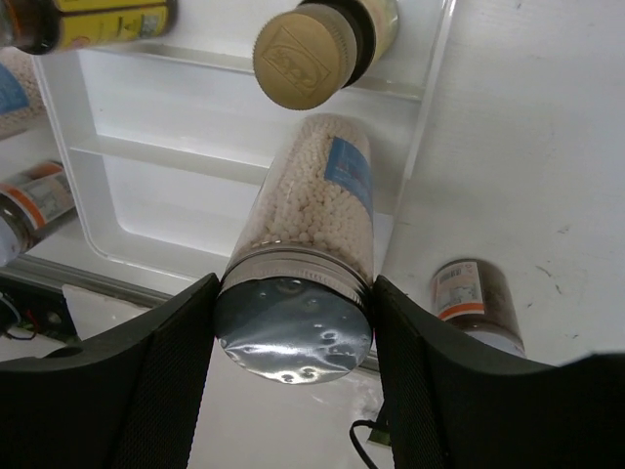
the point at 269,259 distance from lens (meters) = 0.13
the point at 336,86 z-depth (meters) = 0.12
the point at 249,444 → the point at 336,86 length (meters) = 0.58
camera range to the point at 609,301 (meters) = 0.30
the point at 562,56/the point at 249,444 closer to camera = point at 562,56
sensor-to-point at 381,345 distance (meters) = 0.13
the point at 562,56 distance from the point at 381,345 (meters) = 0.21
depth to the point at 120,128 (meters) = 0.32
